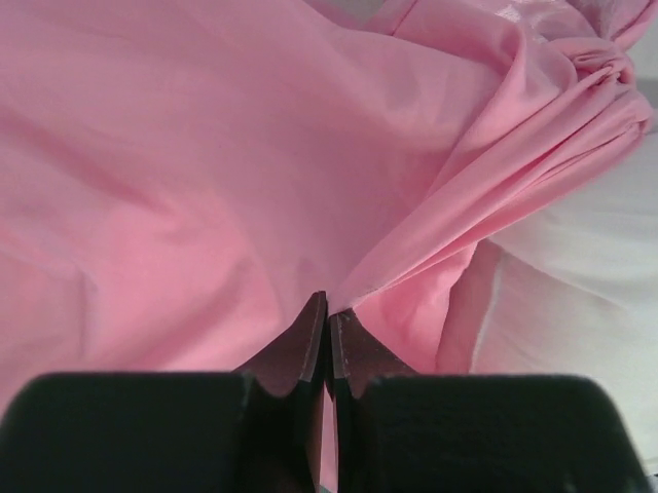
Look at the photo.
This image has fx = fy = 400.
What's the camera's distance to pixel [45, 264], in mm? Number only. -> 241
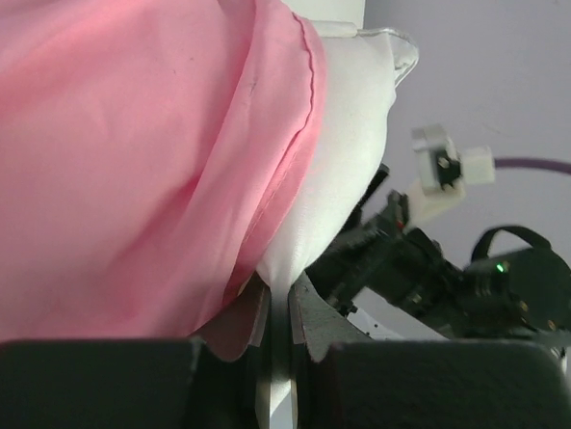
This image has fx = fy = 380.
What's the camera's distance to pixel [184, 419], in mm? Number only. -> 33
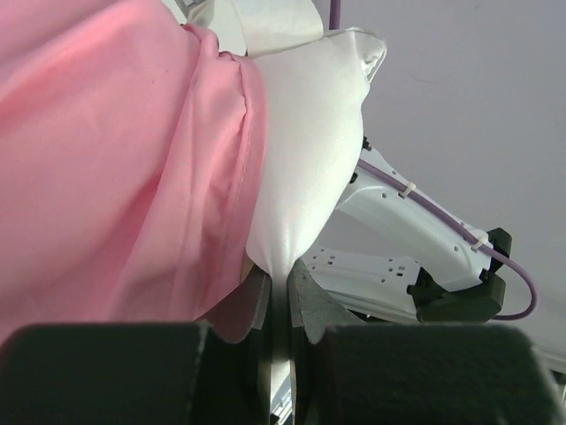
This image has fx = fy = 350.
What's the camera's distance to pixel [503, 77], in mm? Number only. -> 605
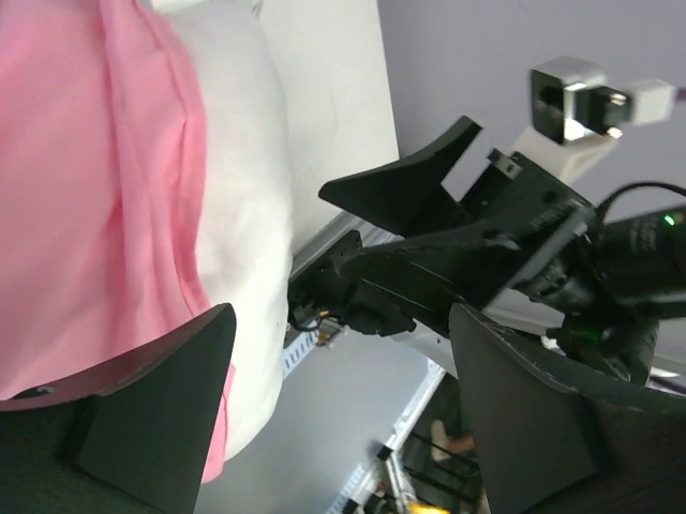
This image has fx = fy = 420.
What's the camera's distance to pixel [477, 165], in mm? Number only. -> 706
